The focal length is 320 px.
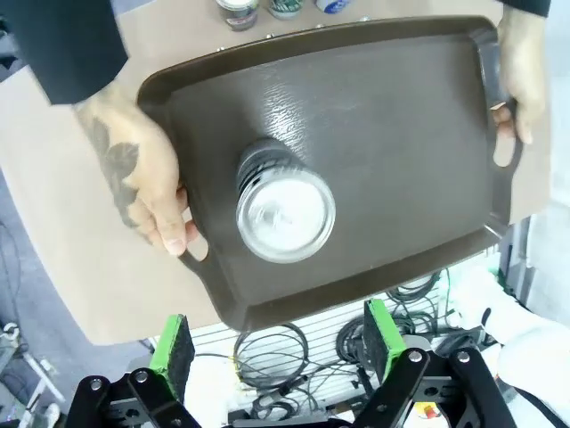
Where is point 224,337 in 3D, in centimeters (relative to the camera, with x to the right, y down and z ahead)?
(-15.7, 32.0, 81.5)

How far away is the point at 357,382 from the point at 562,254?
1.573 meters

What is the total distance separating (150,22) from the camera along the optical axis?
41.1 cm

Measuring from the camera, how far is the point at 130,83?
44.1cm

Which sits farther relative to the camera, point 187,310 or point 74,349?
point 74,349

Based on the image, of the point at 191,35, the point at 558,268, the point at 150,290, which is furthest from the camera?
the point at 558,268

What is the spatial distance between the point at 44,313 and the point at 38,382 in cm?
81.3

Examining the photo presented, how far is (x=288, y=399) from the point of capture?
36.99 inches

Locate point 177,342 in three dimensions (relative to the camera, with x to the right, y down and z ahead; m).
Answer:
(-0.042, 0.050, 0.118)

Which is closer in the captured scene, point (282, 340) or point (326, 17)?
point (326, 17)

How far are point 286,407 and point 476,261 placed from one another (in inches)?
29.99

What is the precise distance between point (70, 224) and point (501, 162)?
2.880 ft

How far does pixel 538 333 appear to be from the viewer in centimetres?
56.1

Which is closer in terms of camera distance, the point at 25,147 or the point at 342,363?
the point at 25,147

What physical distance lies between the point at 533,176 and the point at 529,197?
54mm

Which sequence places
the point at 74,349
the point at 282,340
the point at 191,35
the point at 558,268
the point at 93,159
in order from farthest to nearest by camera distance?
1. the point at 74,349
2. the point at 558,268
3. the point at 282,340
4. the point at 93,159
5. the point at 191,35

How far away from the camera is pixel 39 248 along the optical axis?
517 mm

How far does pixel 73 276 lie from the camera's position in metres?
0.547

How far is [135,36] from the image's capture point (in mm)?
415

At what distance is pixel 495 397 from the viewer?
7.1cm

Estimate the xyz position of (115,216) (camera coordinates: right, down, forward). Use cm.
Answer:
(-29.6, -0.3, 51.7)

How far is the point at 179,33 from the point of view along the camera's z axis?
425 mm

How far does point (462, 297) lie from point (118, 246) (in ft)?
2.858
